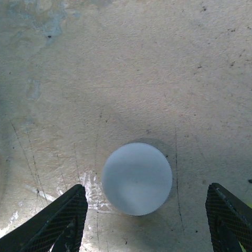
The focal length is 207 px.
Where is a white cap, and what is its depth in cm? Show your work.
Pixel: (136, 178)
Edges: (111, 153), (162, 204)
Size in pixels = √((162 - 111)² + (204 - 153)²) = 72 px
True size ≈ 4.0 cm
Depth = focal length × true size / size in pixels = 207 × 4.0 / 72 = 11.5 cm
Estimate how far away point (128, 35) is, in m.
0.135
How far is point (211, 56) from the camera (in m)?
0.132
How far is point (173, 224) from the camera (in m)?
0.119
